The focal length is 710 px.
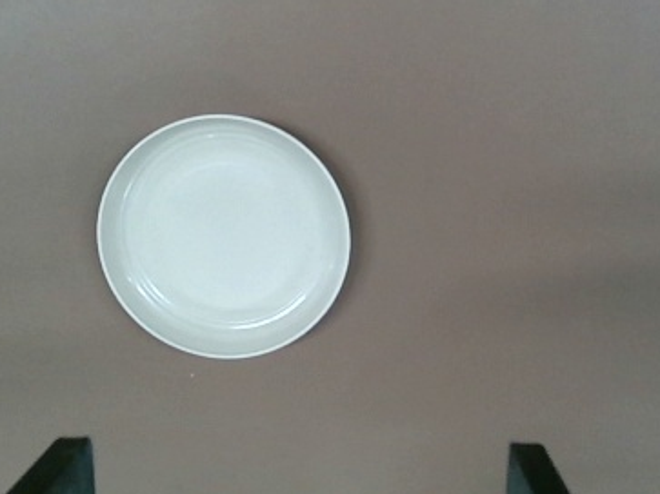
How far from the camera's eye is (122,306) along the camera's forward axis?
1.973ft

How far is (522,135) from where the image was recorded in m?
0.55

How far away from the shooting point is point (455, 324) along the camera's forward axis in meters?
0.59

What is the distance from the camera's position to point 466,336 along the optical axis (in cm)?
59.4

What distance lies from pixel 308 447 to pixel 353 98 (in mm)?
306

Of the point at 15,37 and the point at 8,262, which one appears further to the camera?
the point at 8,262

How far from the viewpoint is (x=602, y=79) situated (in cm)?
53.2

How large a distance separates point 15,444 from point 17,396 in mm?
46

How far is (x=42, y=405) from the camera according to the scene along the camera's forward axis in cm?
62.8

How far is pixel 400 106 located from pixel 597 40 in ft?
0.52

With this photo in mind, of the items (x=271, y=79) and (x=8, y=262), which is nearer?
(x=271, y=79)

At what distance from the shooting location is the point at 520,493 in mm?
138

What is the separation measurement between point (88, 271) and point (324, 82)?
9.87 inches

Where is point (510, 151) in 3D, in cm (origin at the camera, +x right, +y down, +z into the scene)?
(14.3, -7.6, 55.0)

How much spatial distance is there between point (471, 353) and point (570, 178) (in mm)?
167

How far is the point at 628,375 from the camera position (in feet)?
1.96

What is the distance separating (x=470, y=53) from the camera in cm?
53.1

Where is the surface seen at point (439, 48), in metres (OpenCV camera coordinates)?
(0.084, -0.153, 0.530)

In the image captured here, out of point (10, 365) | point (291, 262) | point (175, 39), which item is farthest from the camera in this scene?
point (10, 365)

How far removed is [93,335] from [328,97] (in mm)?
283

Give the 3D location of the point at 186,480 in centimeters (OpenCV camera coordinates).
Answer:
(-12.7, 20.7, 64.3)

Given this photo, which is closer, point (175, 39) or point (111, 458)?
point (175, 39)

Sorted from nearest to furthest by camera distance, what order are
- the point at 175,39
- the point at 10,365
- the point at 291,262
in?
the point at 175,39, the point at 291,262, the point at 10,365
